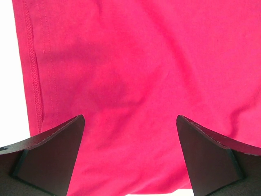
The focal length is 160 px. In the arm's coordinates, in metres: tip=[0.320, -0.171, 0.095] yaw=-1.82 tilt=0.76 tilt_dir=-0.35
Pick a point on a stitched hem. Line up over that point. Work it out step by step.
Stitched hem: at (35, 82)
Going straight down, the gripper lands at: (125, 105)
Gap right in the image: about -0.122 m
Gap up in the image: about 0.034 m
Image right, in the arm's axes = (cos(yaw), sin(yaw)) = (cos(-1.82), sin(-1.82)) = (-0.247, -0.969)
Image up, in the arm's axes = (-sin(yaw), cos(yaw)) = (0.969, -0.247)
Move = gap right * image right + gap up * image up = -0.122 * (-0.247, -0.969) + 0.034 * (0.969, -0.247) = (0.063, 0.110) m
Target = tip + move = (0.320, -0.171) + (0.063, 0.110) = (0.383, -0.061) m
Distance to move = sqrt(0.063^2 + 0.110^2) = 0.127 m
Lined up already (within 0.02 m)? 0.127 >= 0.02, so no
